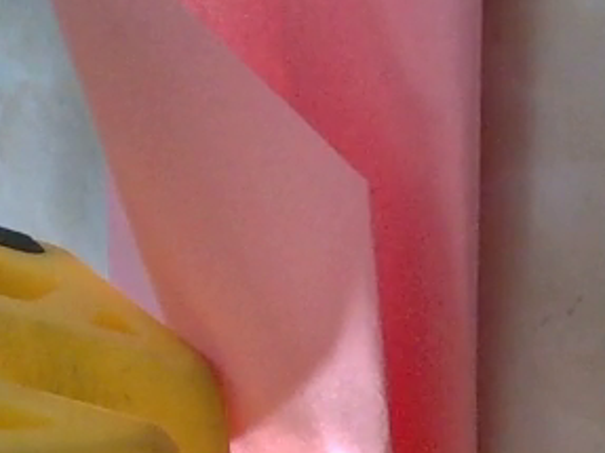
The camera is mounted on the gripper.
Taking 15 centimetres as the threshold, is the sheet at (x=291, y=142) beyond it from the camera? no
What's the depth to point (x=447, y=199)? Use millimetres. about 80 millimetres
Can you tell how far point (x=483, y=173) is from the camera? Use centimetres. about 8.1 centimetres
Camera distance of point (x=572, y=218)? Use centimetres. about 7.2 centimetres
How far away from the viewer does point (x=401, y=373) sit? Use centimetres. about 8.6 centimetres
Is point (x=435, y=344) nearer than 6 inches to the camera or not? yes
